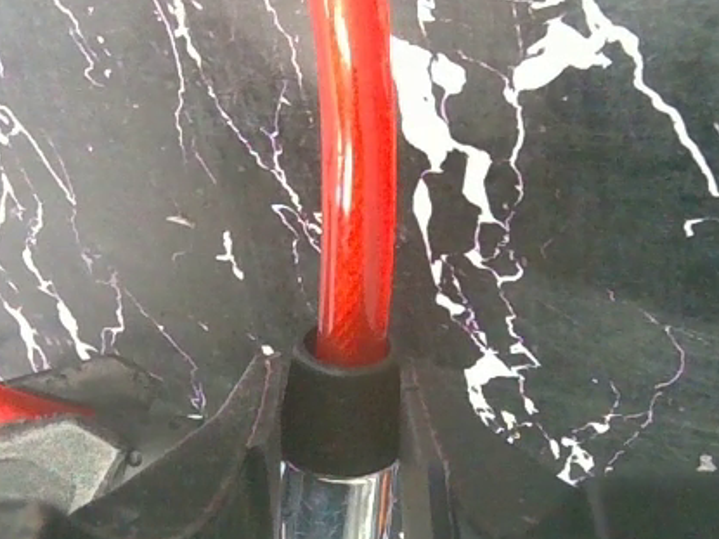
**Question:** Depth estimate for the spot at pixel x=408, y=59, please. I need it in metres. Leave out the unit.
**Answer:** 0.160

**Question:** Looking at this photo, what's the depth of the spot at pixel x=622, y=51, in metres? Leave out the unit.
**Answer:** 0.138

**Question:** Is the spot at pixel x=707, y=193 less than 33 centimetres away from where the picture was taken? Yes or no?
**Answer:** Yes.

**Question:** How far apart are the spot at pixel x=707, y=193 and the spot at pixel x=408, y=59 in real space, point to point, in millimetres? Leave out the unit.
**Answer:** 66

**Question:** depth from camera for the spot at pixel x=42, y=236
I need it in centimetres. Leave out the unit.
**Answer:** 26.4

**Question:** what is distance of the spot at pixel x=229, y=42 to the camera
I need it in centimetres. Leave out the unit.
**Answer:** 18.1

